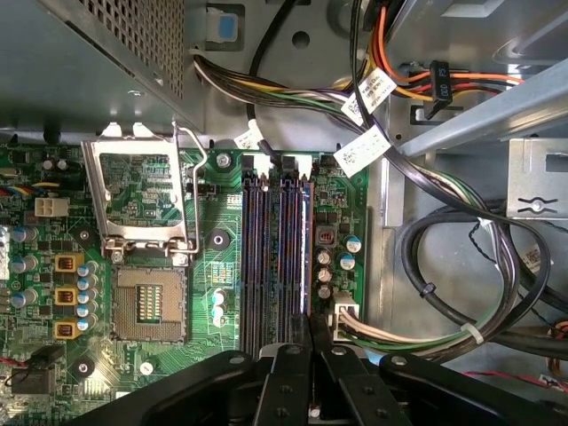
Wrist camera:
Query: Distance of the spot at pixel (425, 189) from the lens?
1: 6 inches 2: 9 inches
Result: 1
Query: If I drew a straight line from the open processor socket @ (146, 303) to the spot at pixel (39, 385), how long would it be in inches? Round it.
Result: 3 inches.
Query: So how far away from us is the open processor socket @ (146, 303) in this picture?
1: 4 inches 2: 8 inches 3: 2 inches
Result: 2
